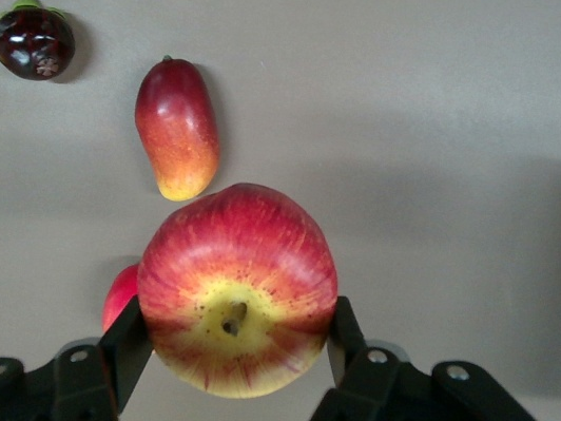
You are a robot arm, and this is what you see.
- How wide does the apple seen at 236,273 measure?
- Looks like 0.066 m.
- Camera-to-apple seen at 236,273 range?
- About 0.128 m from the camera.
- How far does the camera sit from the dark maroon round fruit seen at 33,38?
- The dark maroon round fruit seen at 33,38 sits about 0.323 m away.
